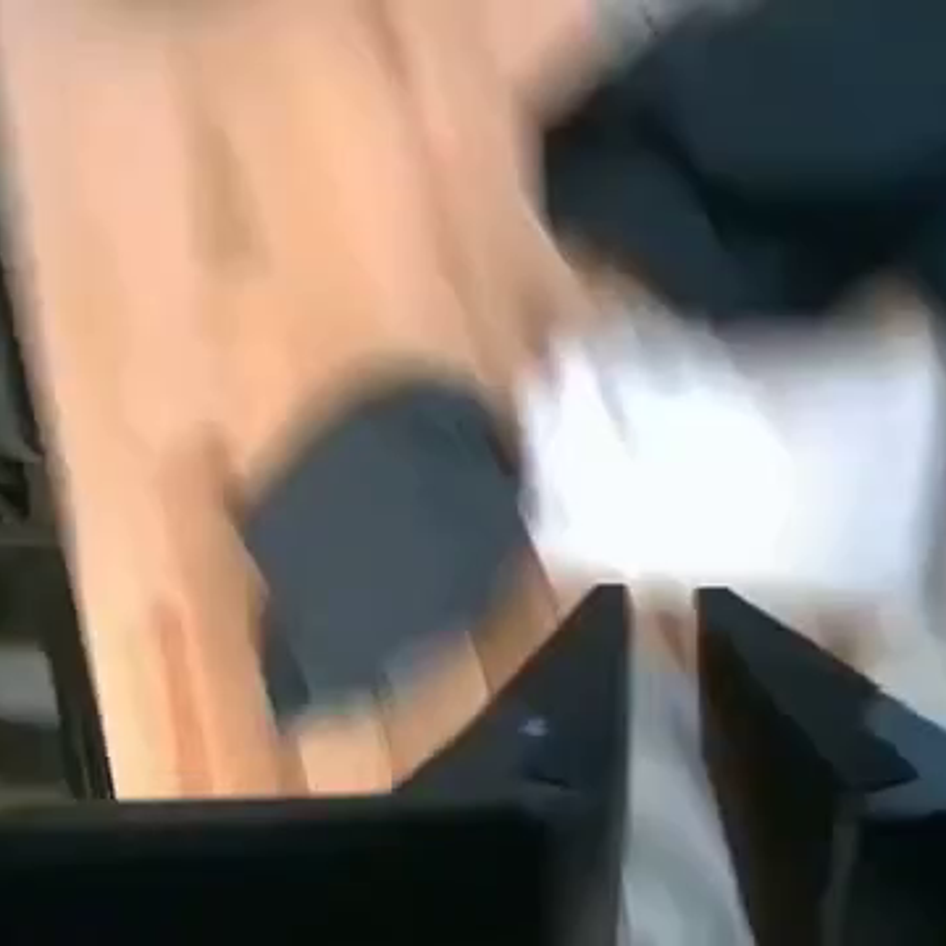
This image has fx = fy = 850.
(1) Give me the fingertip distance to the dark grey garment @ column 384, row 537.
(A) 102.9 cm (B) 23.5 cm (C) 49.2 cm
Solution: (B)
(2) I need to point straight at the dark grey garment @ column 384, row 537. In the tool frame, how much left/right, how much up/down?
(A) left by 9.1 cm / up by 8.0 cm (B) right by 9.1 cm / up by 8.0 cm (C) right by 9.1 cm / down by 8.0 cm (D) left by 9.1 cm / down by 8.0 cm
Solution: (D)
